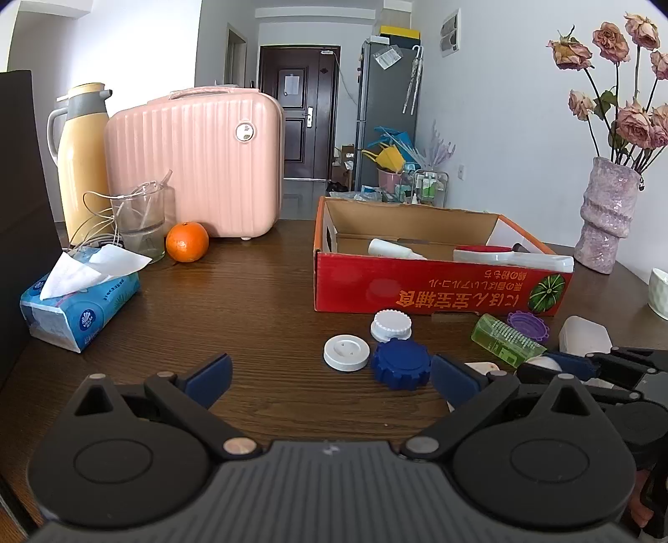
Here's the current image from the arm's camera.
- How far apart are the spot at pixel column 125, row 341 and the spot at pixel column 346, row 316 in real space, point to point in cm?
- ~23.4 cm
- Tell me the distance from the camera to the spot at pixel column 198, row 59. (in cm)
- ~199.5 cm
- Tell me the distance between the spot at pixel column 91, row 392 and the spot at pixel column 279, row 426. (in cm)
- ~15.7 cm
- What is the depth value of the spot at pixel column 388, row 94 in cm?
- ~255.0 cm
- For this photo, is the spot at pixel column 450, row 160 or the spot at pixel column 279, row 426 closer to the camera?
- The spot at pixel column 279, row 426
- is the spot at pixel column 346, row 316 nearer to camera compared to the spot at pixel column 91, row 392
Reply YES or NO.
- NO
